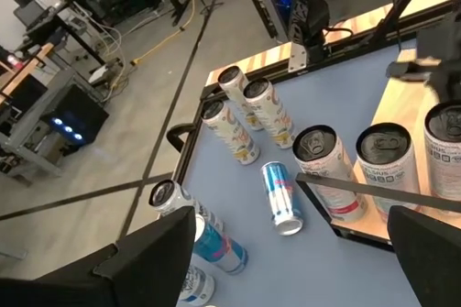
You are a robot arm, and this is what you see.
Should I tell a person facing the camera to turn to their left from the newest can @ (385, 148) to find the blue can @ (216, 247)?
no
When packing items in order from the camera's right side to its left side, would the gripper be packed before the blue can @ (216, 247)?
yes
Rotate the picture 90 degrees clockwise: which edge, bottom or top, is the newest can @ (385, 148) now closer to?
bottom
